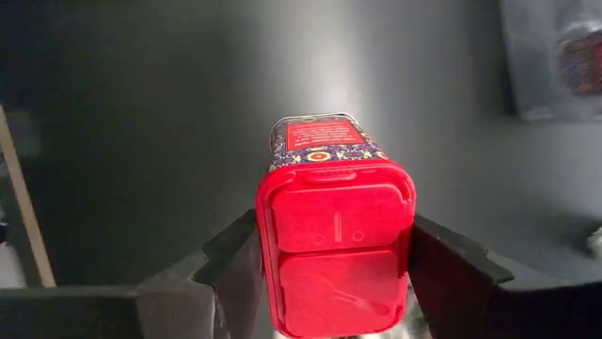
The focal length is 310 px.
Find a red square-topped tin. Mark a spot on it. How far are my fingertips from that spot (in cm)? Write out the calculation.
Where the fingertips would meet: pixel (333, 225), depth ~ 10.9 cm
Red square-topped tin: pixel (337, 194), depth ~ 8.0 cm
Forward = object depth - fingertip depth = 8.0 - 10.9 = -2.9 cm
Right of the fingertips ~ -0.2 cm
Down from the fingertips ~ -1.3 cm
Straight-line distance = sqrt(forward**2 + right**2 + down**2) = sqrt((-2.9)**2 + (-0.2)**2 + (-1.3)**2) = 3.2 cm
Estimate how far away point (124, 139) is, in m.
0.30
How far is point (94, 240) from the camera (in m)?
0.31
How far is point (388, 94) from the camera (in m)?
0.33
